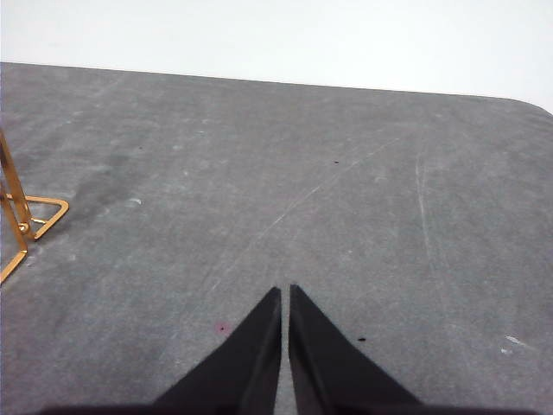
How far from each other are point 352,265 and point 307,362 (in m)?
0.22

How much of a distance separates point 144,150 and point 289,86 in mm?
312

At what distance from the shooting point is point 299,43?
63.5cm

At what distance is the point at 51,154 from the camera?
1.364ft

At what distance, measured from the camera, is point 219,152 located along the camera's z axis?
446mm

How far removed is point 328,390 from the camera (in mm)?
70

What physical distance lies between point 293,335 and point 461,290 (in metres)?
0.23

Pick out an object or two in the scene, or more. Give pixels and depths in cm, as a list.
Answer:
- cupboard [27, 217]: 29.2 cm

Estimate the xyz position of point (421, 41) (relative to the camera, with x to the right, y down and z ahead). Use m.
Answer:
(0.220, -0.263, 0.626)

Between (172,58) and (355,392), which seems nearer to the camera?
(355,392)

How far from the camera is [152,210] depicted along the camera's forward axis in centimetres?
34.6

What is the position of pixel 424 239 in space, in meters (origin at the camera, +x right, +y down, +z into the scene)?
(0.122, 0.029, 0.339)

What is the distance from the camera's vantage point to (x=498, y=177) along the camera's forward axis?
444mm

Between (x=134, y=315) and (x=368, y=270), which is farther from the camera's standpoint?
(x=368, y=270)

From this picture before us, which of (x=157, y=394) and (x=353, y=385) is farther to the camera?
(x=157, y=394)

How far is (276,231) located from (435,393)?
6.63 inches

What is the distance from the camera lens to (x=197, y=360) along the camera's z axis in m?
0.23

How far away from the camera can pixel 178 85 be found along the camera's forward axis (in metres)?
0.63
